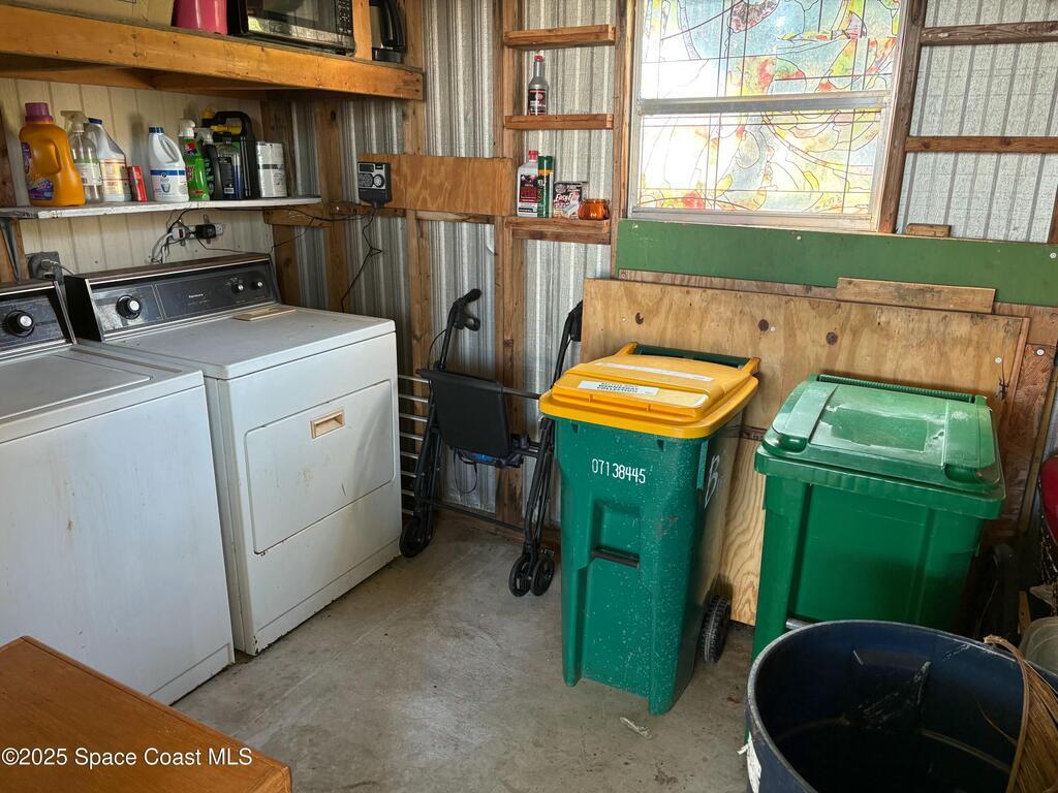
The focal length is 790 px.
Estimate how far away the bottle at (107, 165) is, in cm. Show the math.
Endpoints: (100, 119), (120, 202)
Actual span ~ 29.2 cm
Span in pixels = sqrt((120 - 100)**2 + (202 - 119)**2) = 85 px
Depth = focal length * actual span / span in pixels = 790 * 29.2 / 85 = 271.4 cm
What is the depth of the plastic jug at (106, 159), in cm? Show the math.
Endpoints: (100, 119), (120, 202)
Actual span ~ 29.2 cm
Span in pixels = sqrt((120 - 100)**2 + (202 - 119)**2) = 85 px
Depth = focal length * actual span / span in pixels = 790 * 29.2 / 85 = 271.4 cm
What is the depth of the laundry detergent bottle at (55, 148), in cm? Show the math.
Endpoints: (41, 102), (58, 207)
Actual span ~ 33.3 cm
Span in pixels = sqrt((58 - 41)**2 + (207 - 102)**2) = 106 px
Depth = focal length * actual span / span in pixels = 790 * 33.3 / 106 = 248.2 cm
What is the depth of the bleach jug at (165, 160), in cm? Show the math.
Endpoints: (161, 127), (170, 203)
Actual span ~ 27.0 cm
Span in pixels = sqrt((170 - 161)**2 + (203 - 127)**2) = 77 px
Depth = focal length * actual span / span in pixels = 790 * 27.0 / 77 = 277.0 cm
